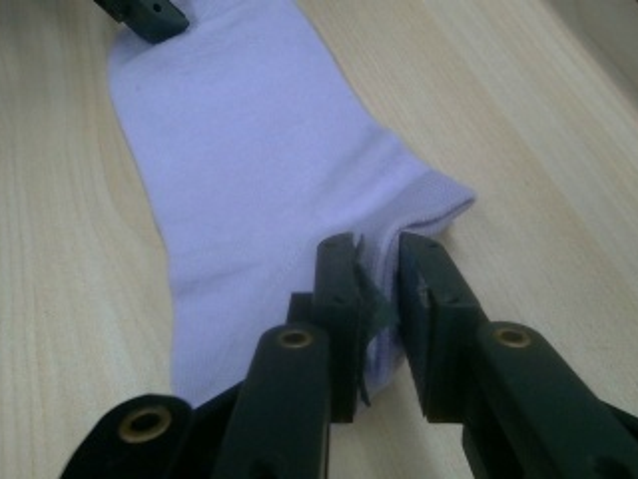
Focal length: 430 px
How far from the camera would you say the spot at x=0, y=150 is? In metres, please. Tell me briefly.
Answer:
In this image, the depth of the spot at x=0, y=150 is roughly 0.174m.
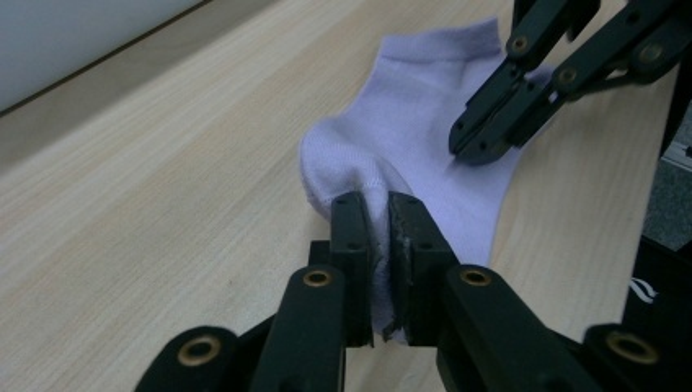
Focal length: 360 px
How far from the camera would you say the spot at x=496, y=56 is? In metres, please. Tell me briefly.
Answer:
In this image, the depth of the spot at x=496, y=56 is roughly 0.204m.
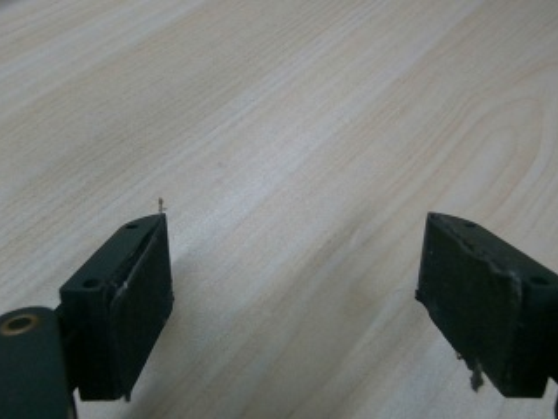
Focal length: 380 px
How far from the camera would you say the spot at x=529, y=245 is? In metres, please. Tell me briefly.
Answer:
In this image, the depth of the spot at x=529, y=245 is roughly 0.135m.
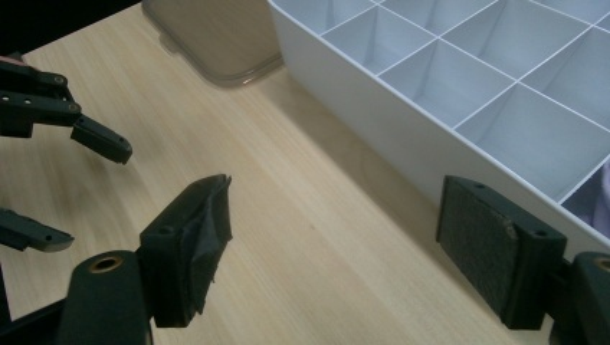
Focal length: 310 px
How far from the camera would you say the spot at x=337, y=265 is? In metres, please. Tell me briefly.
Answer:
In this image, the depth of the spot at x=337, y=265 is roughly 0.199m.
